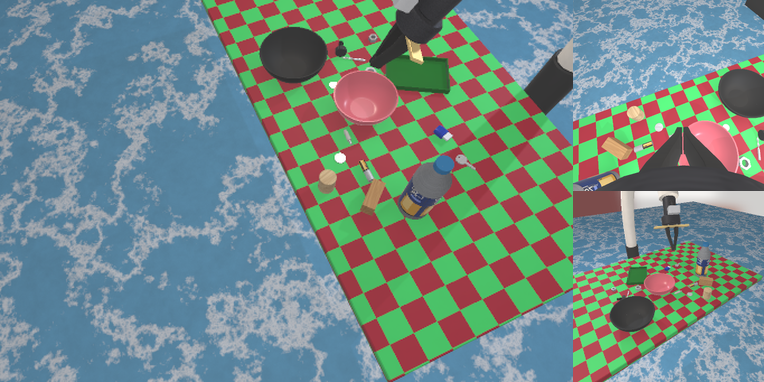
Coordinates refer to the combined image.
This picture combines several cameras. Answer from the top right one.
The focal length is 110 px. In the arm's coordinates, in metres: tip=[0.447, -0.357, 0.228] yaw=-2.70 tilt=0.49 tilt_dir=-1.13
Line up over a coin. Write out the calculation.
Coin: at (658, 127)
Going straight down, the gripper lands at: (682, 142)
Offset right in the image ≈ -0.071 m
Offset up in the image ≈ 0.041 m
Image right, in the arm's axes = (cos(yaw), sin(yaw)) = (cos(-2.70), sin(-2.70)) = (-0.904, -0.427)
Image up, in the arm's axes = (-sin(yaw), cos(yaw)) = (0.427, -0.904)
Move = offset right × image right + offset up × image up = -0.071 × (-0.904, -0.427) + 0.041 × (0.427, -0.904) = (0.082, -0.007) m
New position = tip + move = (0.447, -0.357) + (0.082, -0.007) = (0.529, -0.364) m
Distance to move = √(0.082² + (-0.007)²) = 0.082 m
Already lined up (within 0.02 m)? 0.082 ≥ 0.02, so no
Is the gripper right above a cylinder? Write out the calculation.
Cylinder: at (636, 113)
Going straight down, the gripper lands at: (682, 142)
Offset right in the image ≈ -0.129 m
Offset up in the image ≈ 0.073 m
Image right, in the arm's axes = (cos(yaw), sin(yaw)) = (cos(-2.70), sin(-2.70)) = (-0.904, -0.427)
Image up, in the arm's axes = (-sin(yaw), cos(yaw)) = (0.427, -0.904)
Move = offset right × image right + offset up × image up = -0.129 × (-0.904, -0.427) + 0.073 × (0.427, -0.904) = (0.148, -0.011) m
New position = tip + move = (0.447, -0.357) + (0.148, -0.011) = (0.595, -0.368) m
Distance to move = √(0.148² + (-0.011)²) = 0.148 m
Lined up (within 0.02 m)? 0.148 ≥ 0.02, so no
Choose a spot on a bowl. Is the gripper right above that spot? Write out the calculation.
Bowl: at (746, 93)
Going straight down, the gripper lands at: (682, 142)
Offset right in the image ≈ 0.223 m
Offset up in the image ≈ 0.150 m
Image right, in the arm's axes = (cos(yaw), sin(yaw)) = (cos(-2.70), sin(-2.70)) = (-0.904, -0.427)
Image up, in the arm's axes = (-sin(yaw), cos(yaw)) = (0.427, -0.904)
Move = offset right × image right + offset up × image up = 0.223 × (-0.904, -0.427) + 0.150 × (0.427, -0.904) = (-0.138, -0.231) m
New position = tip + move = (0.447, -0.357) + (-0.138, -0.231) = (0.309, -0.588) m
Distance to move = √((-0.138)² + (-0.231)²) = 0.269 m
Lined up (within 0.02 m)? 0.269 ≥ 0.02, so no
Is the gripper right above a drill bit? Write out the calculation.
Drill bit: at (758, 149)
Going straight down, the gripper lands at: (682, 142)
Offset right in the image ≈ 0.208 m
Offset up in the image ≈ -0.020 m
Image right, in the arm's axes = (cos(yaw), sin(yaw)) = (cos(-2.70), sin(-2.70)) = (-0.904, -0.427)
Image up, in the arm's axes = (-sin(yaw), cos(yaw)) = (0.427, -0.904)
Move = offset right × image right + offset up × image up = 0.208 × (-0.904, -0.427) + (-0.020) × (0.427, -0.904) = (-0.197, -0.071) m
New position = tip + move = (0.447, -0.357) + (-0.197, -0.071) = (0.250, -0.428) m
Distance to move = √((-0.197)² + (-0.071)²) = 0.209 m
Lined up (within 0.02 m)? 0.209 ≥ 0.02, so no
